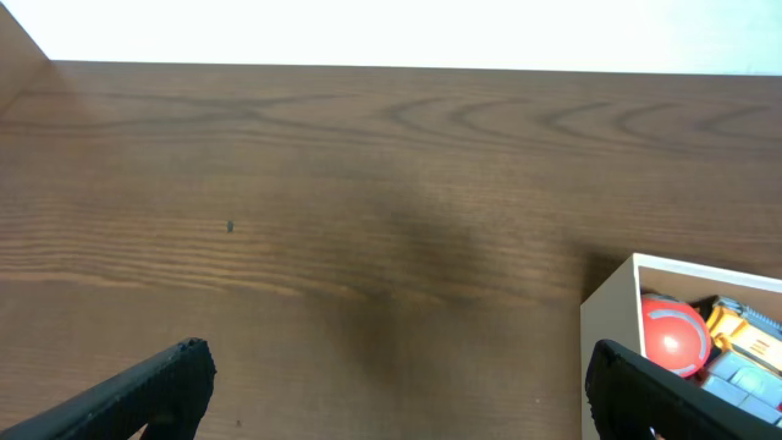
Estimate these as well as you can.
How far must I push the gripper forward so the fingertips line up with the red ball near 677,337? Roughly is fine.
That'd be 5 in.

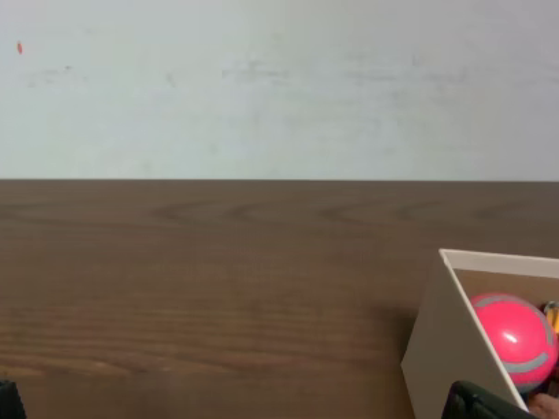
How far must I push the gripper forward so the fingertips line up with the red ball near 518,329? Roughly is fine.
That'd be 5 in.

